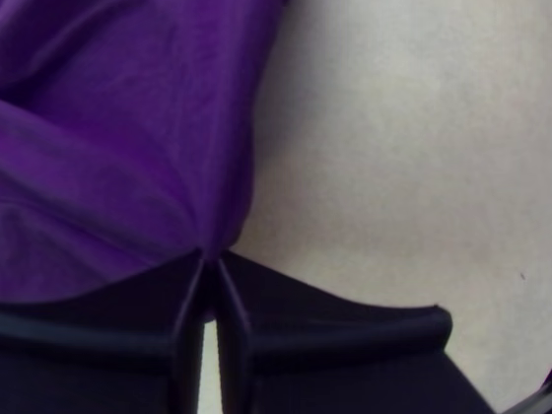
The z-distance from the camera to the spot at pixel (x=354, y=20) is 12.6 centimetres.
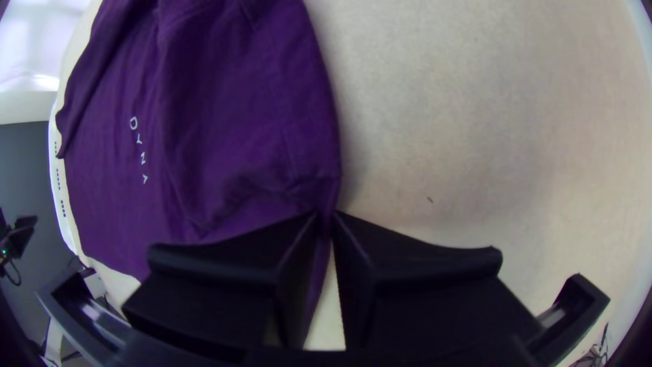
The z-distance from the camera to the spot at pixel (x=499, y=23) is 8.2 centimetres.
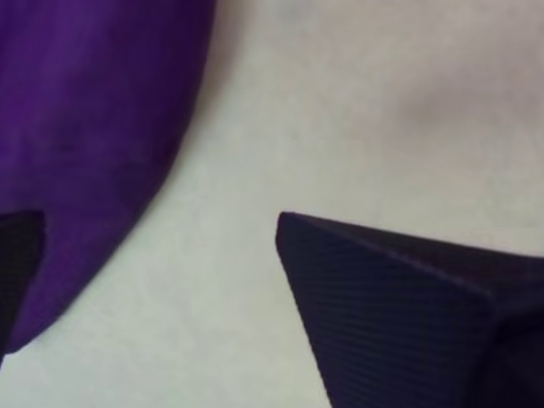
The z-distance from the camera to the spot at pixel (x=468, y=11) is 11.7 centimetres.
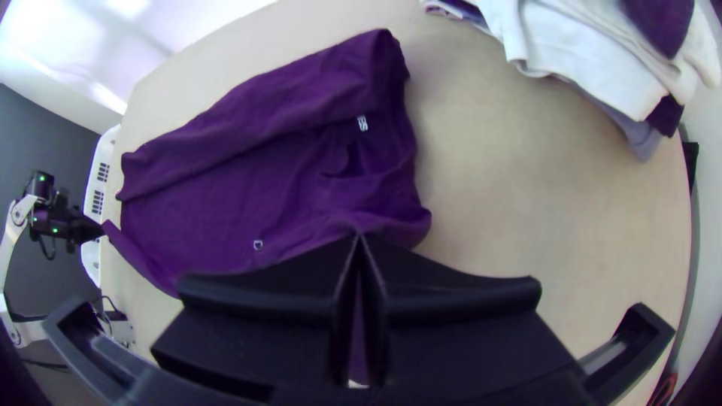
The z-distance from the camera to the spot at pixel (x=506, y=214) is 18.2 centimetres.
